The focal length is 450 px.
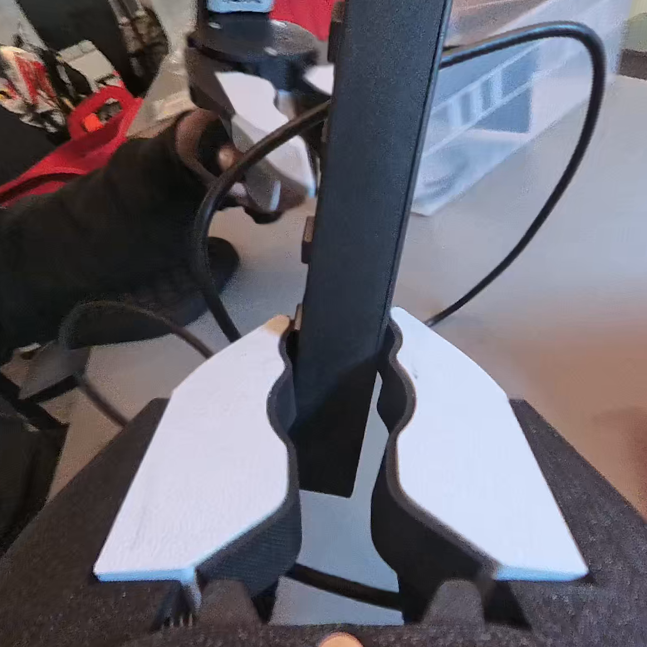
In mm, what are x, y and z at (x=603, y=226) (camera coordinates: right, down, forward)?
(182, -63, 288)

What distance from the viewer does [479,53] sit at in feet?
0.549

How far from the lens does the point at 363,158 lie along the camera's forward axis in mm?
98

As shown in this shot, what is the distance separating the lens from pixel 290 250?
409mm

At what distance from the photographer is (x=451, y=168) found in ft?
1.183

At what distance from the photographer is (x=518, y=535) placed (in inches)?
2.53

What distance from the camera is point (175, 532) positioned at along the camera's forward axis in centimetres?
6.7

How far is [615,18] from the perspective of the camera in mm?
399

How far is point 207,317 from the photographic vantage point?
0.372m

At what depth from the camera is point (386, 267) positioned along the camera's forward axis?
104 millimetres

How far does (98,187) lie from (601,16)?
44.4 cm

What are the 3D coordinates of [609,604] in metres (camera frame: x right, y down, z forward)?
(0.037, 0.037, 0.055)

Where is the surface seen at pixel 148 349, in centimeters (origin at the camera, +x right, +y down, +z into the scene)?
(-14.0, 2.1, 36.5)
